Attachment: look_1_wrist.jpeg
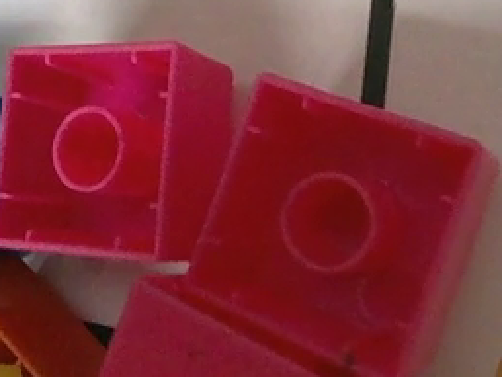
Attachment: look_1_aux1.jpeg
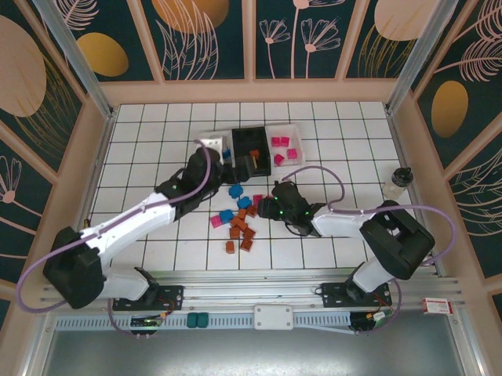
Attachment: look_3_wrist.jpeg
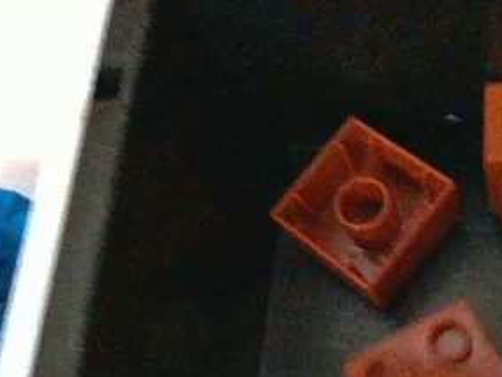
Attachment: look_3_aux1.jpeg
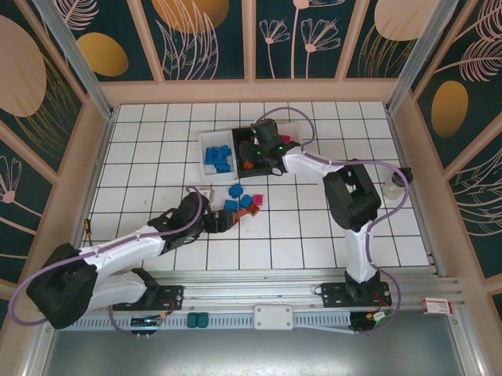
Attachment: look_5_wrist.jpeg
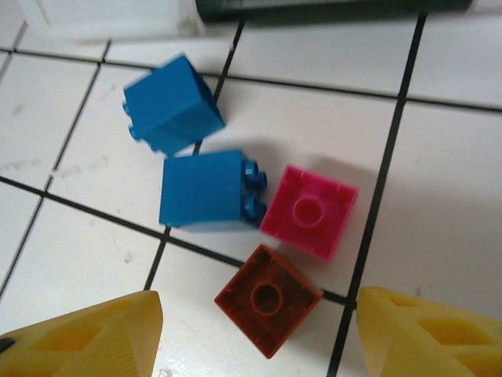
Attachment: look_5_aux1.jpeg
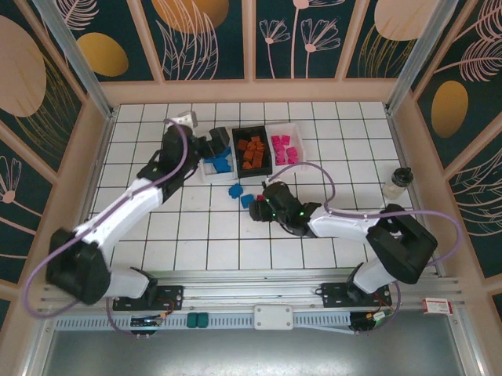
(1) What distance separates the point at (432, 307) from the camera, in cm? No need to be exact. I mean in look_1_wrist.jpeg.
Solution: approx. 10cm
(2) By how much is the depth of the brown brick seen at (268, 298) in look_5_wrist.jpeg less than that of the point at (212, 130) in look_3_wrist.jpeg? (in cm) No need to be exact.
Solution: 2cm
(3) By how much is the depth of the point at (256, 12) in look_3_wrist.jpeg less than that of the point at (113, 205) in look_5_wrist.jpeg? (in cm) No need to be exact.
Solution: 4cm
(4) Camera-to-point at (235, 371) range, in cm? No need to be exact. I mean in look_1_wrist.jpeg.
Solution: approx. 10cm
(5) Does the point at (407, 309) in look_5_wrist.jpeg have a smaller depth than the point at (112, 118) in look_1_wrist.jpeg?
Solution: yes
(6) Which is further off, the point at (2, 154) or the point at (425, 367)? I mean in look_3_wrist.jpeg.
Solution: the point at (2, 154)
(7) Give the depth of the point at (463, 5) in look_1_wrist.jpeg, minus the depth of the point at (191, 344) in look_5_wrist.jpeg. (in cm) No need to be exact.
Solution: -3cm
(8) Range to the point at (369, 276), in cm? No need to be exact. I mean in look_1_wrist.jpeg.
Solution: approx. 10cm
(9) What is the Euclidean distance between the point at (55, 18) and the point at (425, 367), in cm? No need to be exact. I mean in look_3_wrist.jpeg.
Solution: approx. 19cm
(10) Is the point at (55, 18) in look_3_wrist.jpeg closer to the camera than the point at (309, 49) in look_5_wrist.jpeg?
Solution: no
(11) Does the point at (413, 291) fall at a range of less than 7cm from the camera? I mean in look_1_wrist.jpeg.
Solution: no
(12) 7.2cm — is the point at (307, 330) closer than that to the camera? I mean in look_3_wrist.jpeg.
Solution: no
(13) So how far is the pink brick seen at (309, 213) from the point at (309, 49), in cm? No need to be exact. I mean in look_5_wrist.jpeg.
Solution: approx. 10cm
